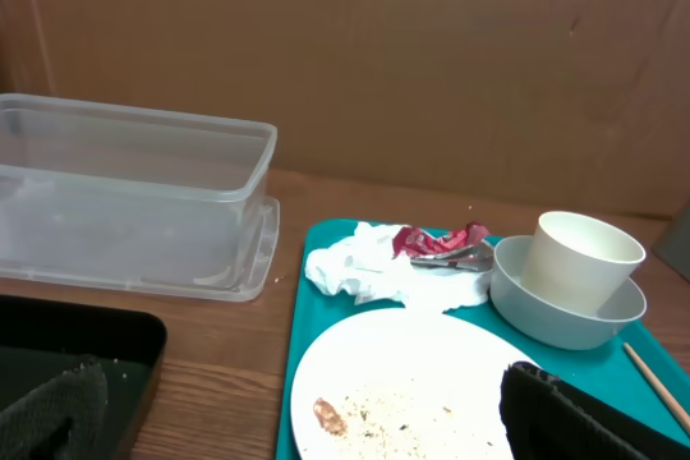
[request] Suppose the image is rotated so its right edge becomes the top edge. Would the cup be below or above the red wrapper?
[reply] above
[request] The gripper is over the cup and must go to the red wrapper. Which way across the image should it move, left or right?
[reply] left
